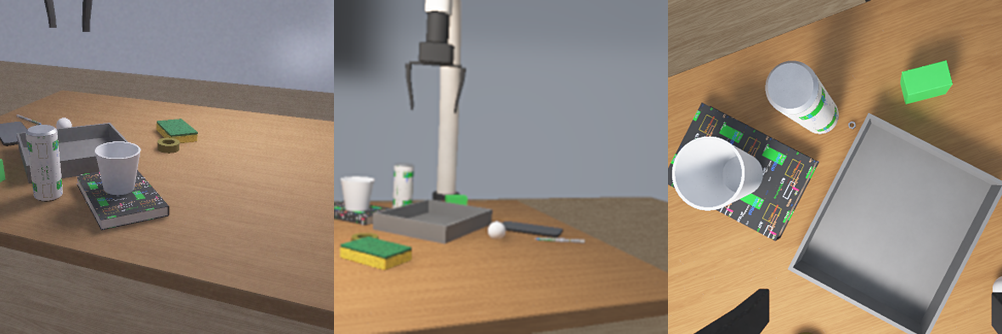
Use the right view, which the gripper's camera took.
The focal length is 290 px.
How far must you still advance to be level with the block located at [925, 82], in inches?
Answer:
9.5 in or so.
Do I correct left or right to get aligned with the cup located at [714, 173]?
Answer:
The answer is left.
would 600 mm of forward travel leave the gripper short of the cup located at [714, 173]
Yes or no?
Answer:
no
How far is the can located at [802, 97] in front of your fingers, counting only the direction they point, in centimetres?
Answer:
15.3 cm from the fingertips.
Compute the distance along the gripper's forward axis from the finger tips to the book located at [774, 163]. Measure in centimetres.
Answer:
Estimated 26.6 cm.
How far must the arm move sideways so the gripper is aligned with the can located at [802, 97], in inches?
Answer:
Something like 3.0 in left.
